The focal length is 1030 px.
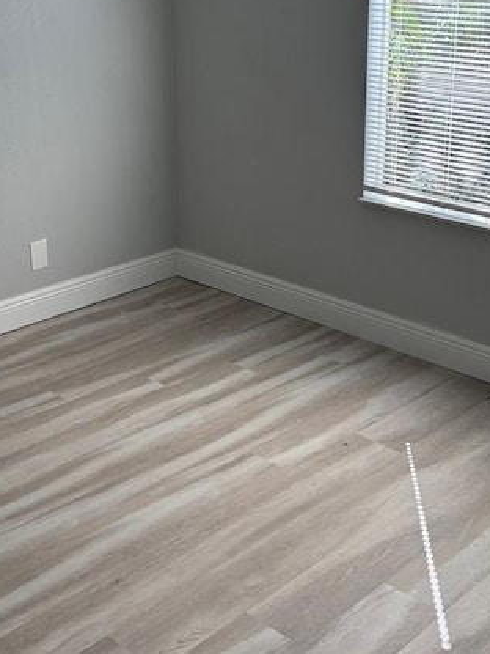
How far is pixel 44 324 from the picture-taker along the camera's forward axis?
14.0 feet

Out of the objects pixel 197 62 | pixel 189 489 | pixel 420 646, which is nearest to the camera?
pixel 420 646

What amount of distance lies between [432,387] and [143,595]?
1.46 m

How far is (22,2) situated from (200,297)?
147cm

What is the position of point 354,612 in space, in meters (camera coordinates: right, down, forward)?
(0.26, 0.68, 2.57)

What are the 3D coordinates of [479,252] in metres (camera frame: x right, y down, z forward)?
(0.83, -0.26, 3.60)

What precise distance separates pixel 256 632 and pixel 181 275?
2.51 metres

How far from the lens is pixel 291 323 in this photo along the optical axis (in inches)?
168

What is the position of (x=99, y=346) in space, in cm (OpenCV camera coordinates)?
(-57, 7, 407)

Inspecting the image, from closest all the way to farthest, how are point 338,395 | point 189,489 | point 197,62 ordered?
1. point 189,489
2. point 338,395
3. point 197,62

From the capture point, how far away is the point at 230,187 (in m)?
4.46

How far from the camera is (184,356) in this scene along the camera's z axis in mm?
3978

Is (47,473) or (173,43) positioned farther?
(173,43)

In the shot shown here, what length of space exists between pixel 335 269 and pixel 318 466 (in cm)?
115

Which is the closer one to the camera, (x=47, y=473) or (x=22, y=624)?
(x=22, y=624)

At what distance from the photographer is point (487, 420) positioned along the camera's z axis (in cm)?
345

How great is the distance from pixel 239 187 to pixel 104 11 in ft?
3.07

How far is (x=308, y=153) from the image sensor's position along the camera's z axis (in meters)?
4.09

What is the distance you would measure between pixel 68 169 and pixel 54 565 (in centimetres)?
196

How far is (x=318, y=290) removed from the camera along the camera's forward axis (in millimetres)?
4236

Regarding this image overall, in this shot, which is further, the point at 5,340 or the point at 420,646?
the point at 5,340

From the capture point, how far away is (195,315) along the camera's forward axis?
14.3ft

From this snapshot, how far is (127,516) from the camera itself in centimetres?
296
